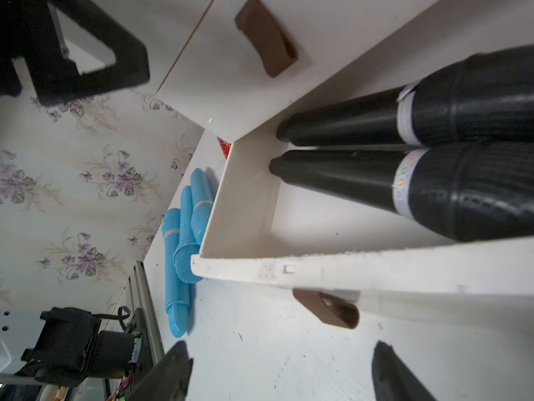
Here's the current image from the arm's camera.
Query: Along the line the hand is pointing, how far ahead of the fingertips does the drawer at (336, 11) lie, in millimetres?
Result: About 93 millimetres along the axis.
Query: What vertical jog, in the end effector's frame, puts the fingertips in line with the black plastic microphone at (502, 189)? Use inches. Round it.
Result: It's 2 inches up.
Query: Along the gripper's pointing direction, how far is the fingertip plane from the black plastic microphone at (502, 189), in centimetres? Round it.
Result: Roughly 3 centimetres.
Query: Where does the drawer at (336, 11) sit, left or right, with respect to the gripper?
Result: The answer is right.
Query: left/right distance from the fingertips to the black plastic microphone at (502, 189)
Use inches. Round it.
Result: It comes to 3 inches to the right.
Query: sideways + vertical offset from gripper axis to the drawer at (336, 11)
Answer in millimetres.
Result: Shift 28 millimetres to the right and 109 millimetres up.
